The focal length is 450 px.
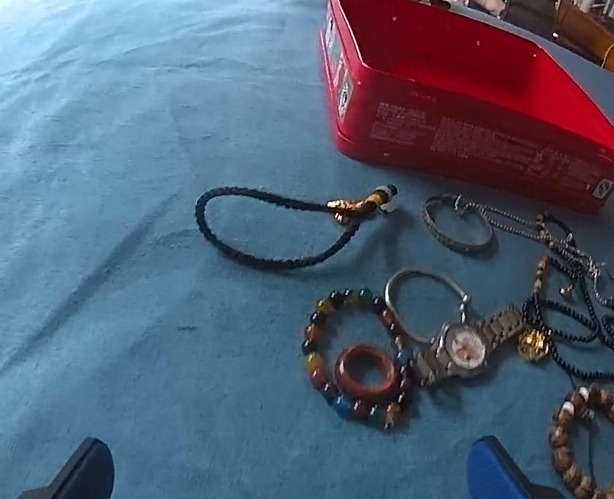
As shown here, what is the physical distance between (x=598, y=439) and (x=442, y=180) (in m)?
0.20

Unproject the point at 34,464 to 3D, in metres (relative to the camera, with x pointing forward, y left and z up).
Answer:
(0.145, 0.113, -0.084)

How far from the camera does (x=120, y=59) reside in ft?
1.19

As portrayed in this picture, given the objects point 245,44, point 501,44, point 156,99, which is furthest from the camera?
point 501,44

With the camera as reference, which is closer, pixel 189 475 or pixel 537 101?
pixel 189 475

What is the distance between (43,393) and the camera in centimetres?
16.6

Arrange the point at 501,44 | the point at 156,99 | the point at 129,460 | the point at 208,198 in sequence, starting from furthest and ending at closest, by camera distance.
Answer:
the point at 501,44 > the point at 156,99 > the point at 208,198 > the point at 129,460

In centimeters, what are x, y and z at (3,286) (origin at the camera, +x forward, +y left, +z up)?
(19.5, 15.6, -1.3)

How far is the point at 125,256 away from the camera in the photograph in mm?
221

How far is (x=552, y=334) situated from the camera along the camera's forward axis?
244mm

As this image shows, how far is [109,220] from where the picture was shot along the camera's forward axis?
0.768ft

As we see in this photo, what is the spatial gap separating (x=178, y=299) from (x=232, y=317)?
1.11 inches

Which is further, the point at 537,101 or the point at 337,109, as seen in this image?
the point at 537,101

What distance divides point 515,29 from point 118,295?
88.0 cm

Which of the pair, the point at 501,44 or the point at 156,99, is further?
the point at 501,44

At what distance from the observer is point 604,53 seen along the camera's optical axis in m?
1.99

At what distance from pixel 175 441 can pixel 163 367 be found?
34 mm

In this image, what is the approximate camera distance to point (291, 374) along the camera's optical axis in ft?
0.65

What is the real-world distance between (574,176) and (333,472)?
297 mm

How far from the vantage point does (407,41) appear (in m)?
0.46

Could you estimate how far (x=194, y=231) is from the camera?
0.24m

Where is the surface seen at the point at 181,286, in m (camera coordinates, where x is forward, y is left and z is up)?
(0.216, 0.062, -0.018)

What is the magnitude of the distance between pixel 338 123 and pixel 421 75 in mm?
188
